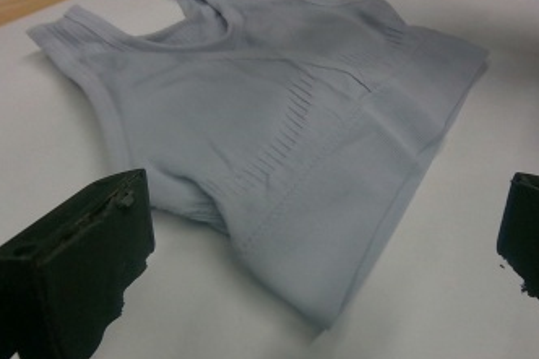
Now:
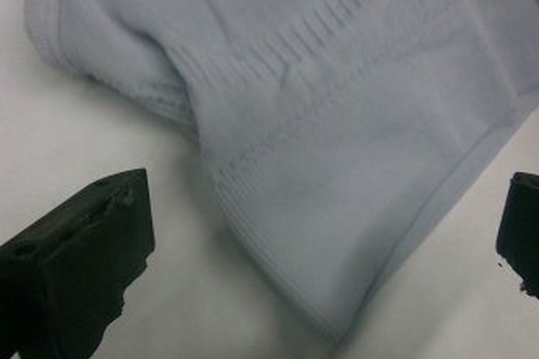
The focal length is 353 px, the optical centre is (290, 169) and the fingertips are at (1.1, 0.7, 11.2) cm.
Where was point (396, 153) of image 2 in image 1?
[346, 209]
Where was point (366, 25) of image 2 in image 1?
[308, 138]
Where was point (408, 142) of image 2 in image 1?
[351, 201]
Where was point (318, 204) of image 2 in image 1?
[304, 251]
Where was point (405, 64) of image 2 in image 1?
[337, 155]
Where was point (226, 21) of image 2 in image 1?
[226, 158]
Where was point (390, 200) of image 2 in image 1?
[349, 238]
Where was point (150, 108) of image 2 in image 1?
[192, 218]
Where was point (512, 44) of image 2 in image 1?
[403, 124]
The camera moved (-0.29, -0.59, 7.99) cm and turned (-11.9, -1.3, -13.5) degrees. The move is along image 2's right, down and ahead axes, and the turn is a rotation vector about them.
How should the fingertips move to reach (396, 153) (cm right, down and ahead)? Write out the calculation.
In image 1: (346, 209)
Lens distortion: small
With the camera's turn undone = (346, 209) rotated by (11.9, 1.3, 13.5) degrees = (352, 149)
Parallax in x = 352 - 396 = -44 px
Pixels from centre = 352 - 290 = 62 px
Depth = (focal length * move right - pixels from centre * move ahead) / parallax = (353 * (-0.29) - 62 * 7.99) / (-44) = (-102.37 - 495.38) / (-44) = -597.75 / (-44) = 13.6 cm
Right of the camera = (x - centre x) * depth / focal length = (396 - 290) * 13.6 / 353 = 4.1 cm
Down from the camera = (y - centre y) * depth / focal length = (153 - 169) * 13.6 / 353 = -0.6 cm
From the fingertips = (right, down, depth) - fingertips = (4.1, -0.6, 13.6) - (1.1, 0.7, 11.2) = (3.0, -1.3, 2.4) cm
Between the fingers? no
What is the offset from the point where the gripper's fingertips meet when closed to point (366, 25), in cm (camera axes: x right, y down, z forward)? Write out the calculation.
In image 1: (308, 138)
Lens distortion: small
With the camera's turn undone = (308, 138) rotated by (11.9, 1.3, 13.5) degrees = (333, 69)
Parallax in y = 69 - 25 = 44 px
Pixels from centre = 69 - 169 = -100 px
Depth = (focal length * move down - pixels from centre * move ahead) / parallax = (353 * (-0.59) - (-100) * 7.99) / 44 = (-208.27 - (-799)) / 44 = 590.73 / 44 = 13.4 cm
Right of the camera = (x - centre x) * depth / focal length = (366 - 290) * 13.4 / 353 = 2.9 cm
Down from the camera = (y - centre y) * depth / focal length = (25 - 169) * 13.4 / 353 = -5.5 cm
From the fingertips = (right, down, depth) - fingertips = (2.9, -5.5, 13.4) - (1.1, 0.7, 11.2) = (1.8, -6.2, 2.2) cm
Between the fingers? no
